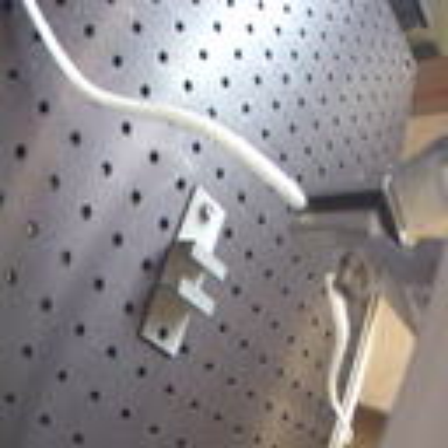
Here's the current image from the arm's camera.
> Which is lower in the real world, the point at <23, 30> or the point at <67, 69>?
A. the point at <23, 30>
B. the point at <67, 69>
A
